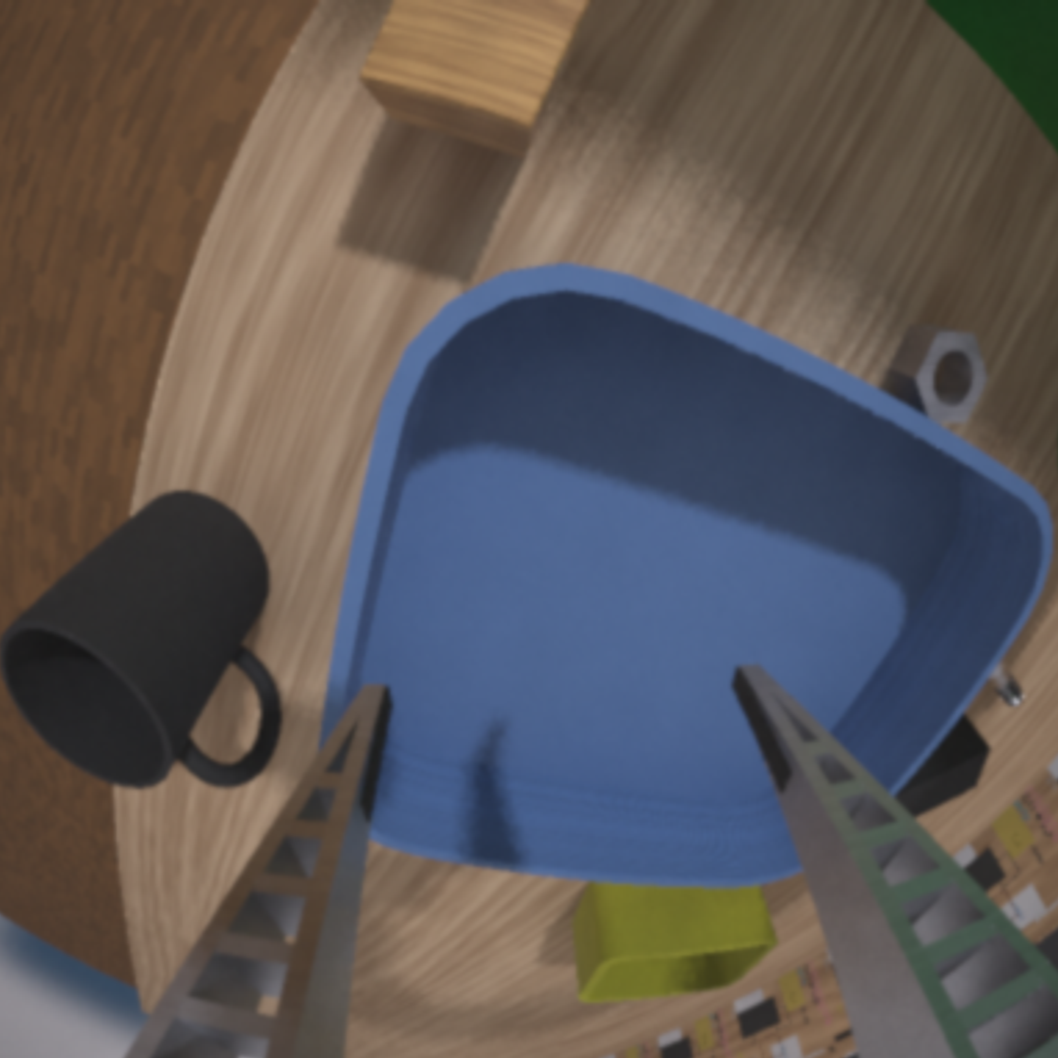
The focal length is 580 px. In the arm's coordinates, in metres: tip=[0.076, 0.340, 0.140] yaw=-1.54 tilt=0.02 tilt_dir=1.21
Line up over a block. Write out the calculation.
Block: pixel (474, 65)
Going straight down, the gripper lands at: (535, 462)
Offset right in the image ~ -0.015 m
Offset up in the image ~ 0.133 m
Image right, in the arm's axes = (cos(yaw), sin(yaw)) = (cos(-1.54), sin(-1.54)) = (0.031, -1.000)
Image up, in the arm's axes = (-sin(yaw), cos(yaw)) = (1.000, 0.031)
Move = offset right * image right + offset up * image up = -0.015 * (0.031, -1.000) + 0.133 * (1.000, 0.031) = (0.133, 0.019) m
Goal = tip + move = (0.076, 0.340) + (0.133, 0.019) = (0.209, 0.359) m
Length of the move = sqrt(0.133**2 + 0.019**2) = 0.134 m
Lined up before moving (within 0.02 m)? 0.134 >= 0.02, so no
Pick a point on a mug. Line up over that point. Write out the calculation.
Mug: pixel (153, 638)
Going straight down, the gripper lands at: (535, 462)
Offset right in the image ~ -0.125 m
Offset up in the image ~ -0.023 m
Image right, in the arm's axes = (cos(yaw), sin(yaw)) = (cos(-1.54), sin(-1.54)) = (0.031, -1.000)
Image up, in the arm's axes = (-sin(yaw), cos(yaw)) = (1.000, 0.031)
Move = offset right * image right + offset up * image up = -0.125 * (0.031, -1.000) + (-0.023) * (1.000, 0.031) = (-0.027, 0.124) m
Goal = tip + move = (0.076, 0.340) + (-0.027, 0.124) = (0.049, 0.464) m
Length of the move = sqrt((-0.027)**2 + 0.124**2) = 0.127 m
Lined up before moving (within 0.02 m)? 0.127 >= 0.02, so no
